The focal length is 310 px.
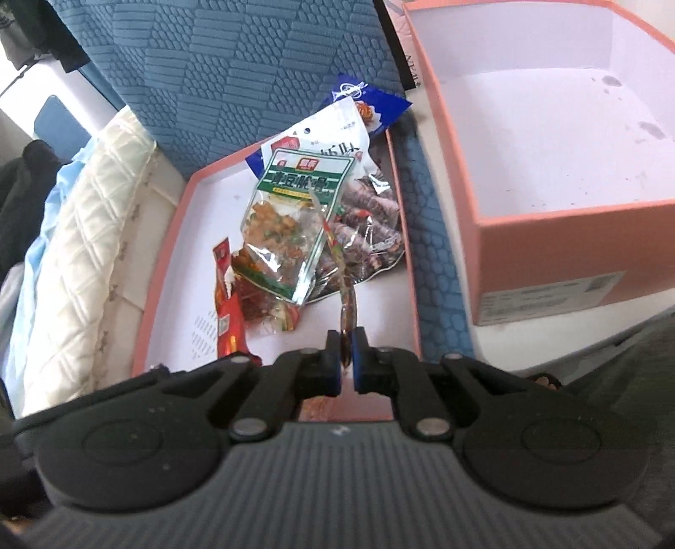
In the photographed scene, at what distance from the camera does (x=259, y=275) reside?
0.919 feet

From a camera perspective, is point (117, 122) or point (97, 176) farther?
point (117, 122)

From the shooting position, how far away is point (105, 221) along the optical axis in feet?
1.011

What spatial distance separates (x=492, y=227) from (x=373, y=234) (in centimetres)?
16.4

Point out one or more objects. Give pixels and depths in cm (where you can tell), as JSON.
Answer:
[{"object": "blue-edged bag", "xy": [367, 106], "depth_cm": 33.0}, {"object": "thin clear packet", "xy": [347, 312]}, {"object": "deep pink box", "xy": [569, 244], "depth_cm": 10.6}, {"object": "red packet", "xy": [228, 320]}, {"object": "green-label bag", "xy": [291, 220], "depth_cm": 28.9}]

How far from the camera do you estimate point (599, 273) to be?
0.412 feet

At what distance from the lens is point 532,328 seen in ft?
0.608

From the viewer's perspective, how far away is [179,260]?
39.2cm

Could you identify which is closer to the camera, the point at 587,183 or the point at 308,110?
the point at 587,183

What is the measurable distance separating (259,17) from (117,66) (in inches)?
8.37

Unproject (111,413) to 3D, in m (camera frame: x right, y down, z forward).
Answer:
(-0.050, 0.034, 0.048)

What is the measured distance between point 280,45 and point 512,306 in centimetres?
36.2

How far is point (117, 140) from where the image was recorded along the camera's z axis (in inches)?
15.32

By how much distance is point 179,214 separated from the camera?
41.3 centimetres

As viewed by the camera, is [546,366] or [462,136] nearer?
[546,366]

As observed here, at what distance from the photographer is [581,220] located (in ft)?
0.303

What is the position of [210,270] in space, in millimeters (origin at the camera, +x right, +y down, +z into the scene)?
(-160, 13, 363)

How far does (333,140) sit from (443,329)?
208 mm
